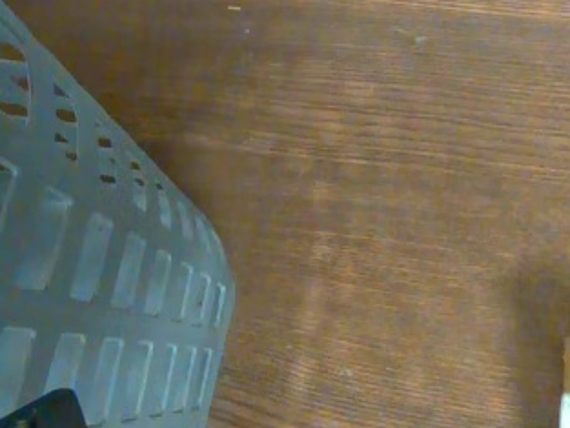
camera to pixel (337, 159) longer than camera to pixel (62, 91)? yes
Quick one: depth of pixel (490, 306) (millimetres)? 303
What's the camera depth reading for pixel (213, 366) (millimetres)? 329
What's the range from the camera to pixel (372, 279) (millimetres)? 327
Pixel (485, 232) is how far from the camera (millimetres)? 315
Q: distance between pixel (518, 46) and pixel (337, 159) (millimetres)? 129
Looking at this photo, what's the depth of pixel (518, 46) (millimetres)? 339
